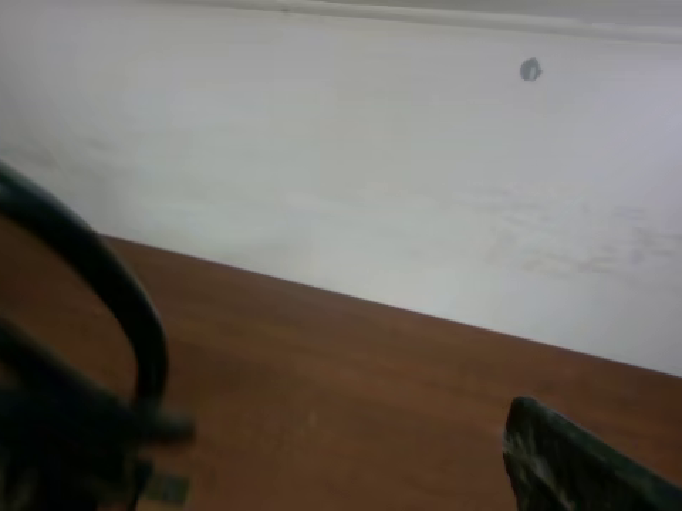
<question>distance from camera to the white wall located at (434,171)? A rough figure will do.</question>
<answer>Roughly 0.51 meters.</answer>
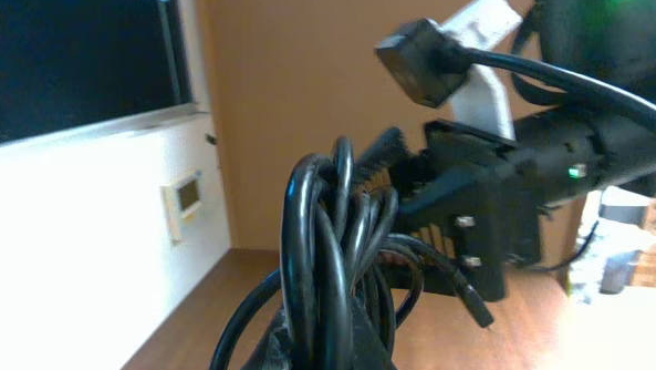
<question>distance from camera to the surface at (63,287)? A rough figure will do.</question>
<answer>Roughly 0.50 meters.</answer>
